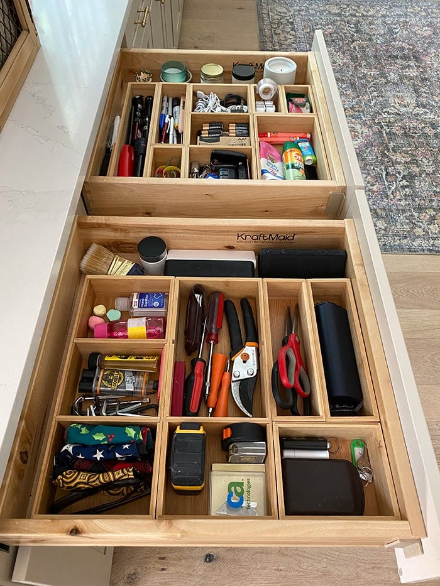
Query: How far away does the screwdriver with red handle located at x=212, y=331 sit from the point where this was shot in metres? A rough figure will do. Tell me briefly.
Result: Roughly 0.94 metres.
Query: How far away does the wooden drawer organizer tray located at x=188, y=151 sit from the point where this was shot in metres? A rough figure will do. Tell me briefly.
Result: Roughly 1.12 metres.
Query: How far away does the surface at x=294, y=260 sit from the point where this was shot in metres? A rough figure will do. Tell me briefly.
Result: Roughly 0.99 metres.
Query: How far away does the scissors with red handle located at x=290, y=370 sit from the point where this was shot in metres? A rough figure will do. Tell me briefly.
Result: Roughly 0.88 metres.
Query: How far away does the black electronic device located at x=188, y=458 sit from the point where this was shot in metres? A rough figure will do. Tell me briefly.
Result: Roughly 0.80 metres.
